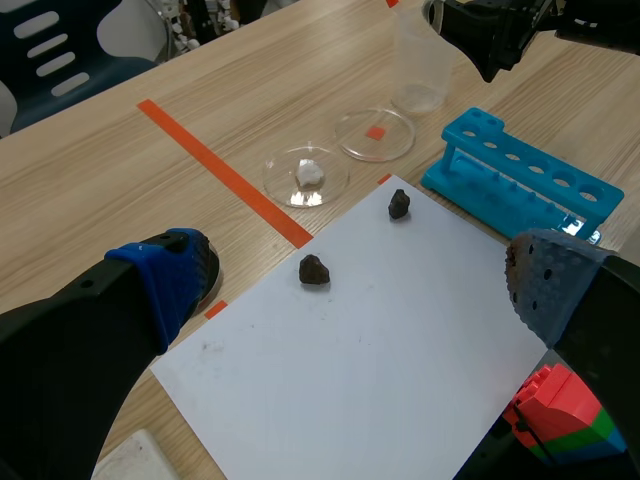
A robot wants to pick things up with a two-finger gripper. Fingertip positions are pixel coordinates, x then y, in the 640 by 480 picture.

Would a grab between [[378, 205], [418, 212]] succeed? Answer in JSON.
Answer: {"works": true}

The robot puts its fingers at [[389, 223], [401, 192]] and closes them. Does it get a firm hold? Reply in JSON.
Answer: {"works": true}

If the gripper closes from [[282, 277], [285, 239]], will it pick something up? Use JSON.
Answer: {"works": false, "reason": "misses"}

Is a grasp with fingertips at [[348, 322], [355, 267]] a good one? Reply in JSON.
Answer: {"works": false, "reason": "misses"}

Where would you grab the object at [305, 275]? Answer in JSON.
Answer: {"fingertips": [[285, 278], [343, 271]]}

